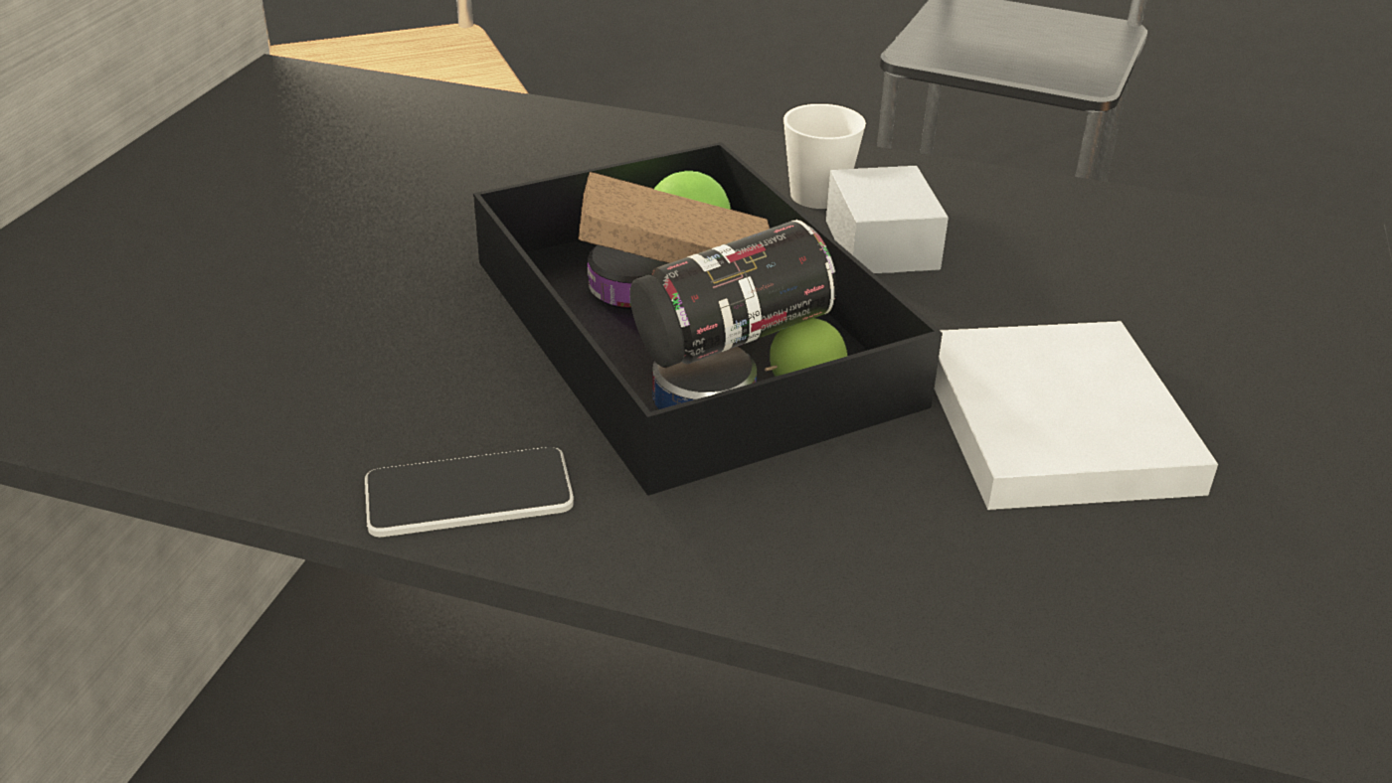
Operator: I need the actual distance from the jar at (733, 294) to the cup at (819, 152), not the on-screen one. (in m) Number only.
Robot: 0.37
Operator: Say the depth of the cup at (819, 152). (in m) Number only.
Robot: 1.35
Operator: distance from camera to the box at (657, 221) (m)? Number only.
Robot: 1.15
